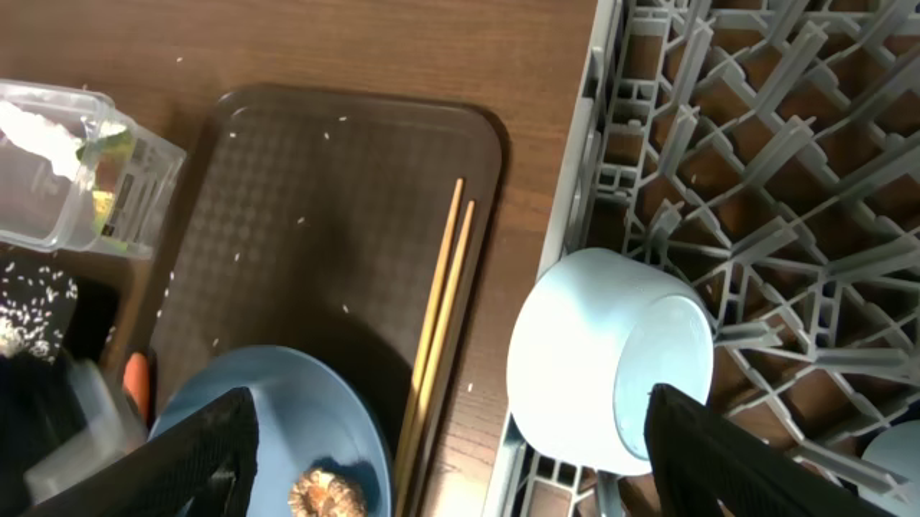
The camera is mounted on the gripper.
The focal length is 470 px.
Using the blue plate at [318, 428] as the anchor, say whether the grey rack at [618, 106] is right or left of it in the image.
right
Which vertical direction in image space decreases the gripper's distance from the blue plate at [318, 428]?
down
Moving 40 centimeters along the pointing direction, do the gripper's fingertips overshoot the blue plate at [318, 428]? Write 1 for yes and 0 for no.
1
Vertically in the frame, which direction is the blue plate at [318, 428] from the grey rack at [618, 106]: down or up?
down
